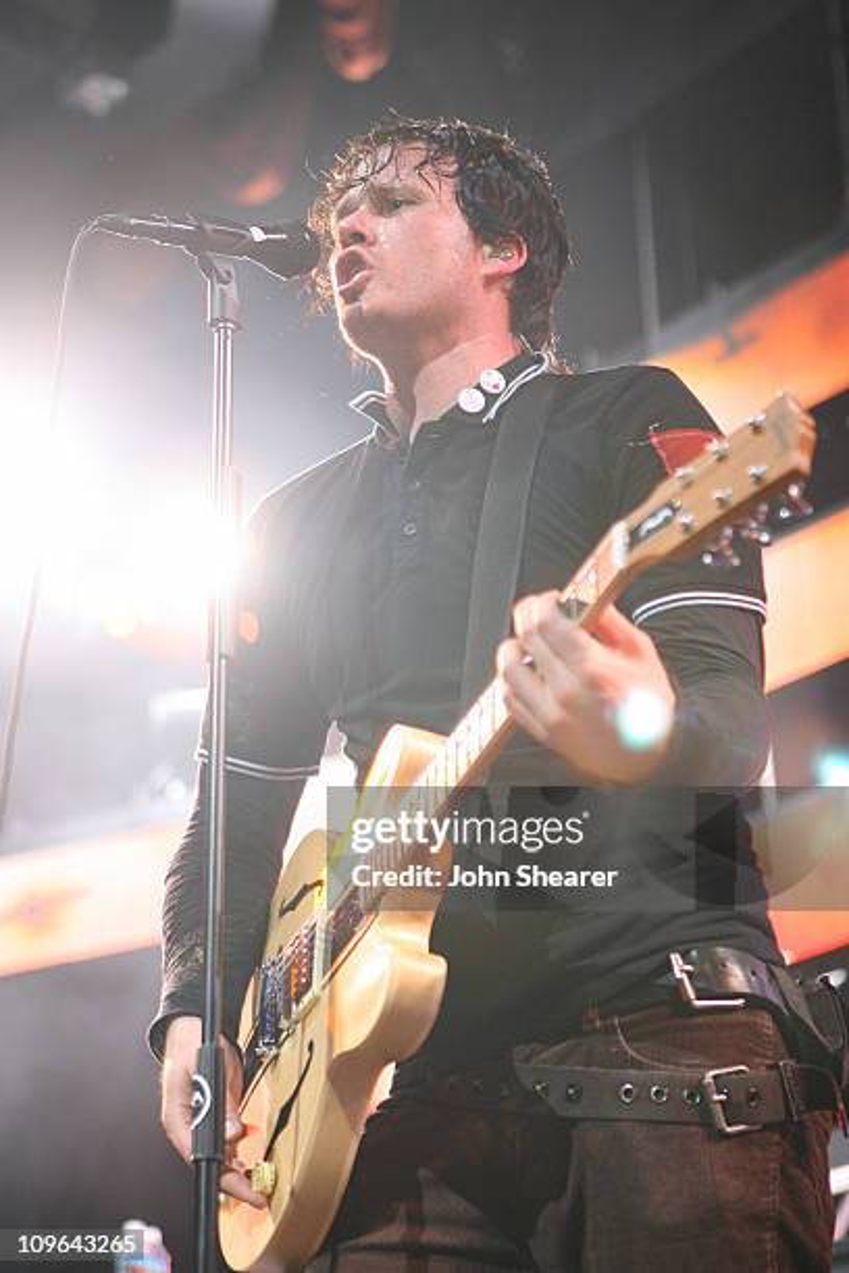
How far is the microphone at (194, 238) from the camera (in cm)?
187.8
